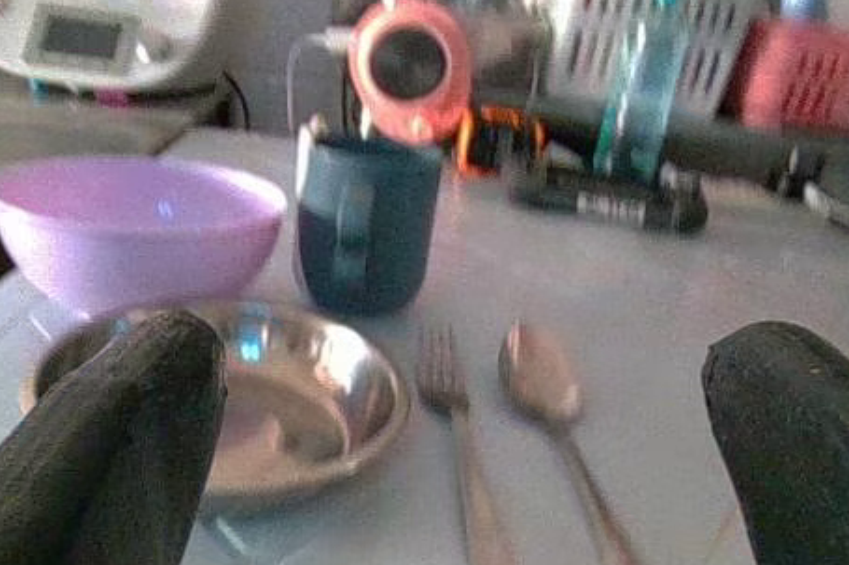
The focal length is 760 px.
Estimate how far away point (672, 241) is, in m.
0.681
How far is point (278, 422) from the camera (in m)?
0.308
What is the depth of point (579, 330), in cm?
45.6
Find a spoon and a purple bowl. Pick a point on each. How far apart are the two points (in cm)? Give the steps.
Spoon: at (538, 377), depth ≈ 36.1 cm
Purple bowl: at (114, 234), depth ≈ 31.8 cm
Gap in the image plane ≈ 19.6 cm
Depth gap = 36.1 - 31.8 = 4.3 cm
Distance = √(gap in the image plane² + depth gap²) = √(19.6² + 4.3²) = 20.1 cm
